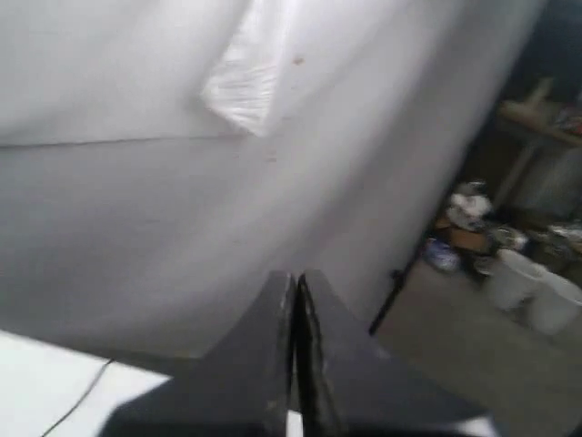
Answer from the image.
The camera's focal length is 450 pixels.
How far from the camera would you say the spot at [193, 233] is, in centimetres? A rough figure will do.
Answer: 116 cm
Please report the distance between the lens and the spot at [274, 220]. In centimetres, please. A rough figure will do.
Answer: 115 cm
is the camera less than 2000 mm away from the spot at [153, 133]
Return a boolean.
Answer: True
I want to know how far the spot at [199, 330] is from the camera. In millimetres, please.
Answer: 1303 mm
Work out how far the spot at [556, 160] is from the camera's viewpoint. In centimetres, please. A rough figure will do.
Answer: 281 cm
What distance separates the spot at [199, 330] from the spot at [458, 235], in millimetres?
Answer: 2313 mm
